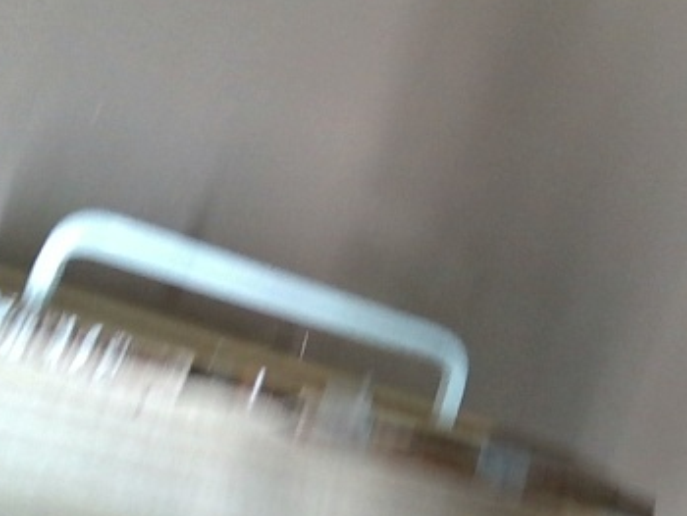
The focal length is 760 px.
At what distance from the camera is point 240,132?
44.2 centimetres

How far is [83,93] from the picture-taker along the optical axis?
1.408ft

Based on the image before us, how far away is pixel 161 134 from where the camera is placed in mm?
436

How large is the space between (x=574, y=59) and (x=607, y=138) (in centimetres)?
5.2

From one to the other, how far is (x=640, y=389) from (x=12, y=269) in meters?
0.387

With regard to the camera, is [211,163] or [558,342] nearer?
[211,163]

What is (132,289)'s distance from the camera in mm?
436

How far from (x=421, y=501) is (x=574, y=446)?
0.176 metres

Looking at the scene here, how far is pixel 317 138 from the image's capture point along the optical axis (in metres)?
0.448

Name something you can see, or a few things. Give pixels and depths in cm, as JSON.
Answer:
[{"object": "drawer", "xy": [197, 503], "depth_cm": 33.3}]

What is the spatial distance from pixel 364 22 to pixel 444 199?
11.1cm

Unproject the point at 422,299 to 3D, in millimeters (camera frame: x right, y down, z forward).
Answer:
(49, 25, 461)

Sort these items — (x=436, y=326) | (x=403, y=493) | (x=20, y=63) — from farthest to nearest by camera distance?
(x=436, y=326)
(x=20, y=63)
(x=403, y=493)

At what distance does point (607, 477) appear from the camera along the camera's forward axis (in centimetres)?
48.2

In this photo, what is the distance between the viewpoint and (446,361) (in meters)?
0.340

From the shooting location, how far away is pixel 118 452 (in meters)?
0.329

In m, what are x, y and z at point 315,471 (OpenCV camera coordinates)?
(-0.013, 0.097, 0.340)

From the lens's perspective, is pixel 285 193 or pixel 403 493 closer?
pixel 403 493
